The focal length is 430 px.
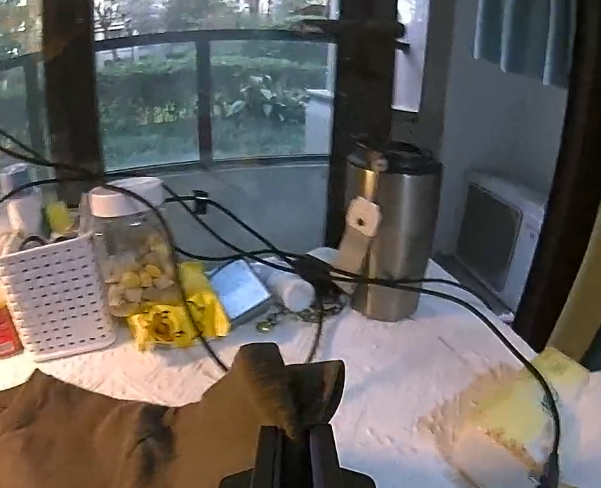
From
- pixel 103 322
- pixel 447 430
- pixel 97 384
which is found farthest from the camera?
pixel 103 322

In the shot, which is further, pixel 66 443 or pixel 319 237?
pixel 319 237

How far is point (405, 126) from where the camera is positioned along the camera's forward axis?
1.993 m

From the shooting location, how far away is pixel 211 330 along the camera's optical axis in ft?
1.210

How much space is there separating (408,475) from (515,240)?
6.014 feet

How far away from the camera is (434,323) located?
41.1cm

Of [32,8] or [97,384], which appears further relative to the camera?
[32,8]

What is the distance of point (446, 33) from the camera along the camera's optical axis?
5.928ft

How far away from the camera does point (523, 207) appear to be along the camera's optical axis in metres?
1.763

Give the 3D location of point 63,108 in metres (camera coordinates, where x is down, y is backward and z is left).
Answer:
(-0.169, -0.434, 0.270)

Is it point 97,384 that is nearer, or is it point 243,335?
point 97,384

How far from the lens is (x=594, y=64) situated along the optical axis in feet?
2.086

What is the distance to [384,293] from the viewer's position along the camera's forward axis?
1.317ft

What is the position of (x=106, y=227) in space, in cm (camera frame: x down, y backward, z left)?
(-1.9, -33.9, 16.1)

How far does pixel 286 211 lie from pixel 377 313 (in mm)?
220

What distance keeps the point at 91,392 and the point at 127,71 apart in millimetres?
352

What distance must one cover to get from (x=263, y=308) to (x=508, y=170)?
2076 mm

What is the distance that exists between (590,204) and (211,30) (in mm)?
743

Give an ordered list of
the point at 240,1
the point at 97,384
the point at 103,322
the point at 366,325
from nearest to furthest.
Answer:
1. the point at 97,384
2. the point at 103,322
3. the point at 366,325
4. the point at 240,1

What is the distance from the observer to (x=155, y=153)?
1.626 ft

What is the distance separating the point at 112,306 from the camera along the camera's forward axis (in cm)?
35.8

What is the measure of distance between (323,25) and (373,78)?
3.47 inches

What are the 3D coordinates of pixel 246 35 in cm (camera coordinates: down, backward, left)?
(-25.3, -47.5, 6.1)
